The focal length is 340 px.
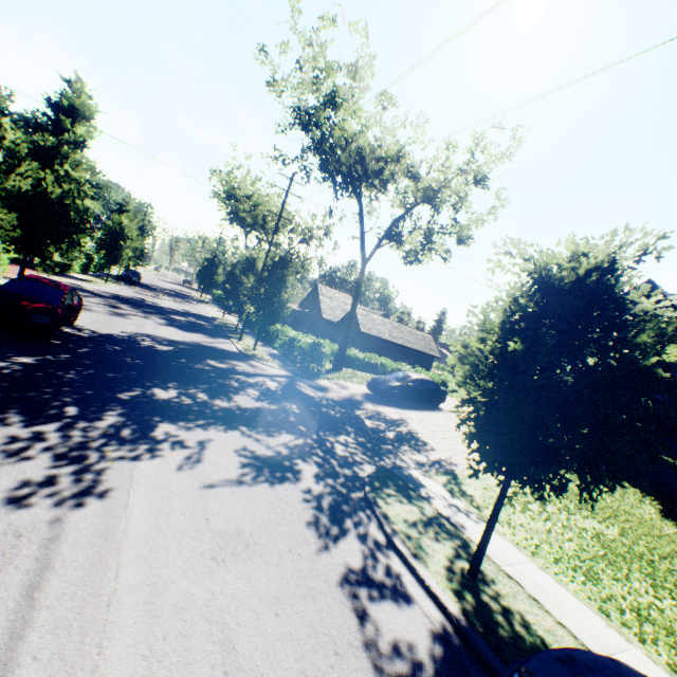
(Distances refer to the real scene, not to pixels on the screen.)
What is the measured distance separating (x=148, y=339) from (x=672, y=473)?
951 inches

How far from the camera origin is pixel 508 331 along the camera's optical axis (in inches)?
239

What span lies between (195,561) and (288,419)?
6.68 meters

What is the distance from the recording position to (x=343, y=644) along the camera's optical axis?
401 centimetres

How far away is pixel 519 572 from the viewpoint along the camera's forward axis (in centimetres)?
661

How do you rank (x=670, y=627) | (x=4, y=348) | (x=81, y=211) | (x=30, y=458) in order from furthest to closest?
(x=81, y=211), (x=4, y=348), (x=670, y=627), (x=30, y=458)

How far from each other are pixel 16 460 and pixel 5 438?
75cm

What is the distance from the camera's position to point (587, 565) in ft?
25.9

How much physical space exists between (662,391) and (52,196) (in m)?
18.4

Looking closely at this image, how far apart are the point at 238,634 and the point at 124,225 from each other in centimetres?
3484

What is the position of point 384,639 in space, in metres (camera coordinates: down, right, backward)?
(3.80, 0.58, -4.27)

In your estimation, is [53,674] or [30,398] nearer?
[53,674]

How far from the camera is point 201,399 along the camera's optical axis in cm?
1034

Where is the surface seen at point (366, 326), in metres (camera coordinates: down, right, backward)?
(-1.26, 2.90, -35.06)

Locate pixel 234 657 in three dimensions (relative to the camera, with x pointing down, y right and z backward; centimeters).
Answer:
(326, -107, -346)

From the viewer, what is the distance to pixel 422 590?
5.38m

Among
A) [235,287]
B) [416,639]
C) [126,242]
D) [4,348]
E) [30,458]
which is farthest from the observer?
[126,242]

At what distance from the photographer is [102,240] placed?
2983cm

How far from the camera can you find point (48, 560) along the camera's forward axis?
3.82m

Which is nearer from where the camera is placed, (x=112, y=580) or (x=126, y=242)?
(x=112, y=580)

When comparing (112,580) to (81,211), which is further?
(81,211)

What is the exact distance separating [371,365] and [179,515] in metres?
27.0

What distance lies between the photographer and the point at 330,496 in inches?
284
